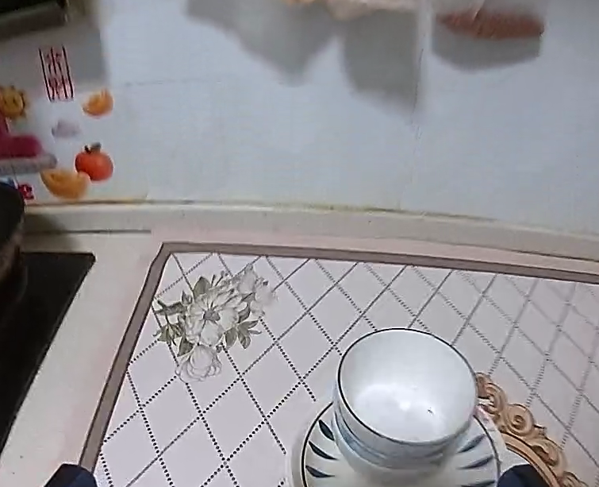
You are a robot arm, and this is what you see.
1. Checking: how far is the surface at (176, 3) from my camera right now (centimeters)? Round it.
About 52 centimeters.
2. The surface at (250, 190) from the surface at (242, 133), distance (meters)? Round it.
About 0.09 meters.
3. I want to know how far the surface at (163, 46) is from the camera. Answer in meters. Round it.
About 0.55 meters.
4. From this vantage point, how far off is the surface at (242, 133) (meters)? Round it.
About 0.63 meters.
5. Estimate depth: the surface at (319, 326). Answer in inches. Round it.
About 23 inches.
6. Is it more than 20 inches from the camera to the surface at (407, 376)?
No.
